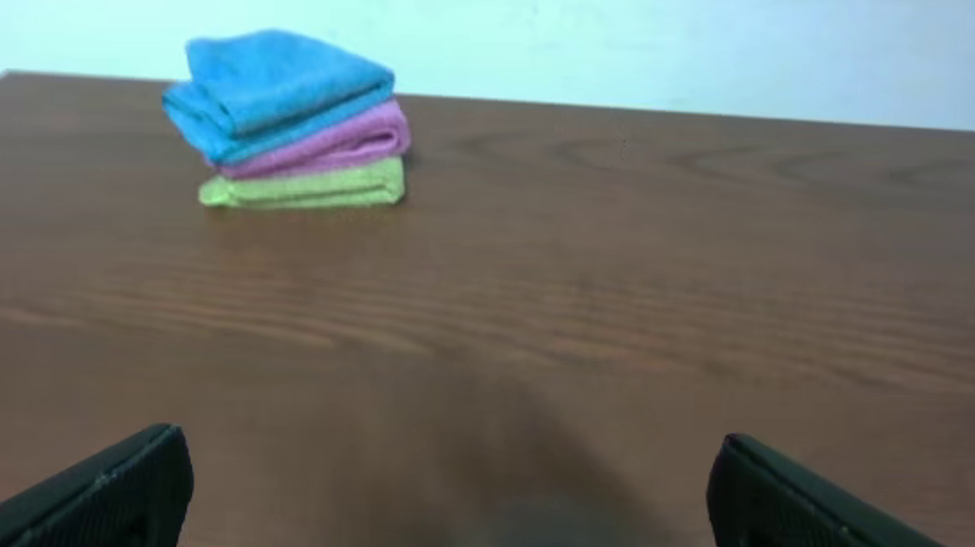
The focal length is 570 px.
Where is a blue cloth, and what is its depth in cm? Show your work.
Position in the image: (280, 84)
Opposite edges: (171, 117), (349, 53)
Span in pixels = √((349 - 171)² + (117 - 53)²) = 189 px
Real span ≈ 14.8 cm
Distance = focal length · real span / span in pixels = 570 · 14.8 / 189 = 44.6 cm
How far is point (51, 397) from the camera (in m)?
0.314
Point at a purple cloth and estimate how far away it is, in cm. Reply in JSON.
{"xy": [369, 137], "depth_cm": 45.6}
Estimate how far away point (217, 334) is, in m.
0.350
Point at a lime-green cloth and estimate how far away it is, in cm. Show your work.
Position in the image: (366, 186)
Opposite edges: (199, 198), (403, 179)
Span in pixels = √((403 - 199)² + (198 - 179)²) = 205 px
Real span ≈ 15.9 cm
Distance = focal length · real span / span in pixels = 570 · 15.9 / 205 = 44.2 cm
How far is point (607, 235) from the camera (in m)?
0.433
